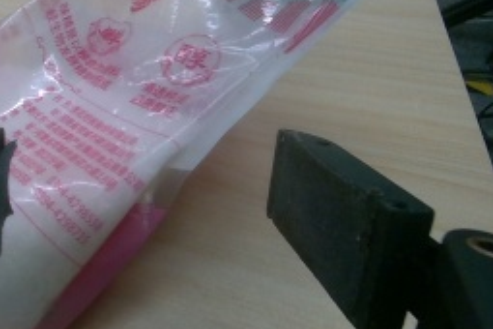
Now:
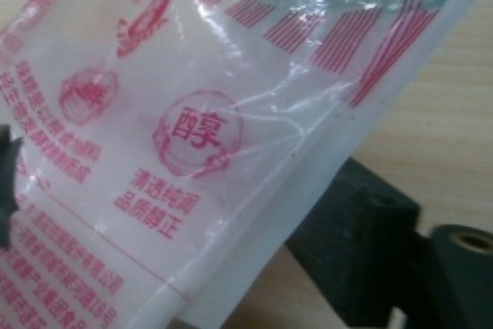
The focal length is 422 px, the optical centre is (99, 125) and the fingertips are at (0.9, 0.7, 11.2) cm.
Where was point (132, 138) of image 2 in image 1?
[142, 64]
